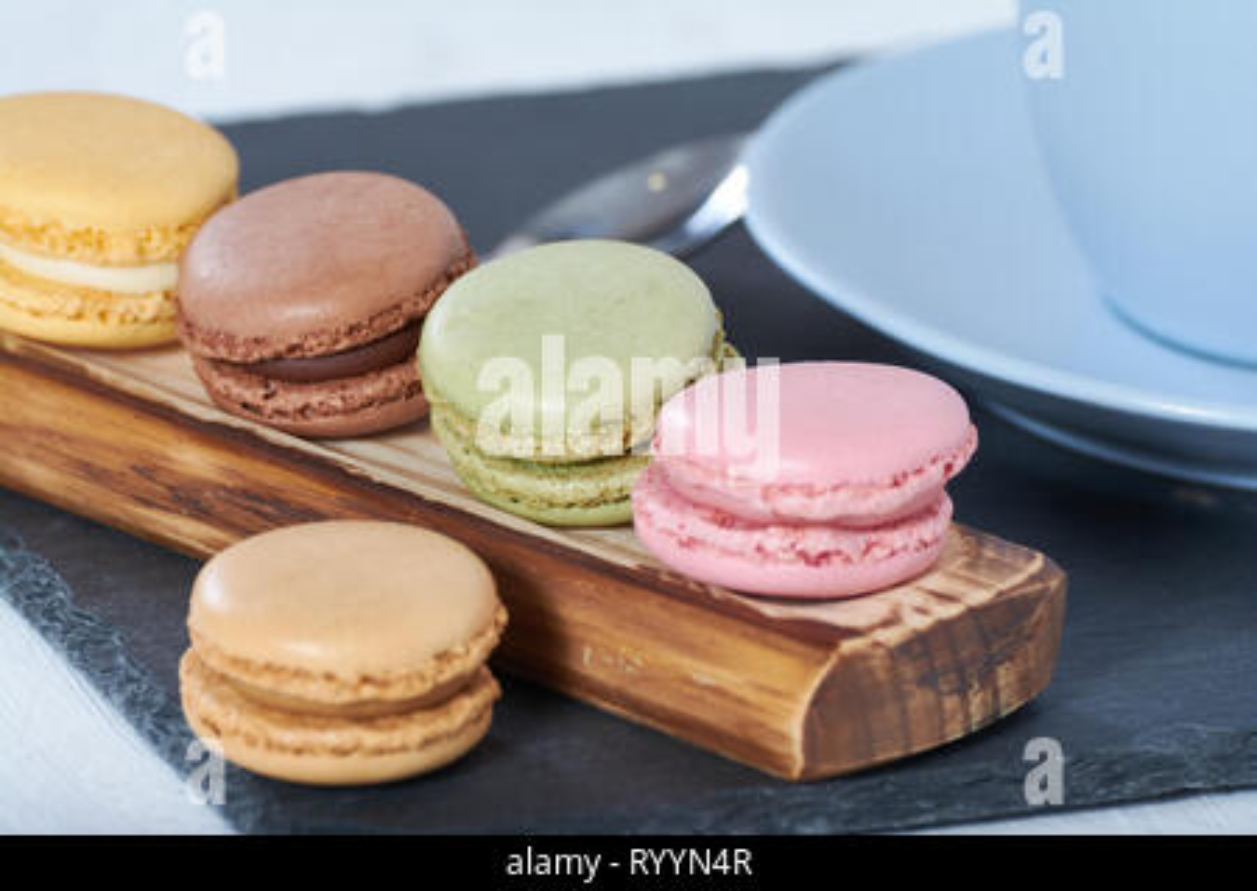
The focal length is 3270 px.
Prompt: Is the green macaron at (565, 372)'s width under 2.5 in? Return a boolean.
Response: true

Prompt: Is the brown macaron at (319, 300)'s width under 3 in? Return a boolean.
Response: true

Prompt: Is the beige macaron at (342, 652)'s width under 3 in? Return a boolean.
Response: true

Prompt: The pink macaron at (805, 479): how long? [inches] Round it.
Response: 2 in

